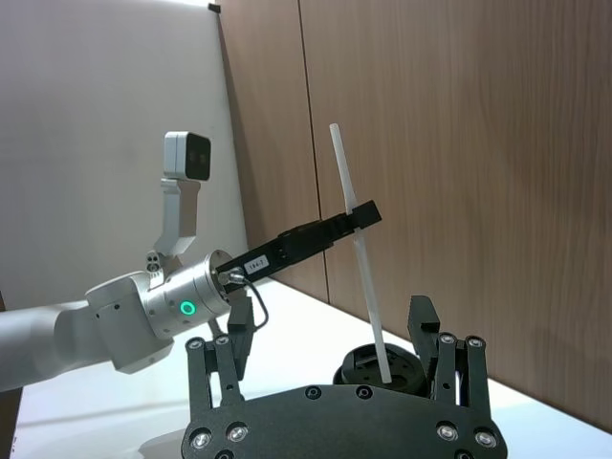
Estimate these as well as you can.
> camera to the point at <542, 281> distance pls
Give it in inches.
That's 15.2 inches.
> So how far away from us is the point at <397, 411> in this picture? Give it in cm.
Depth: 10.6 centimetres.
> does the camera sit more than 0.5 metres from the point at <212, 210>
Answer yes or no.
Yes
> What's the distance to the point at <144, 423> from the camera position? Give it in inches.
Roughly 17.4 inches.
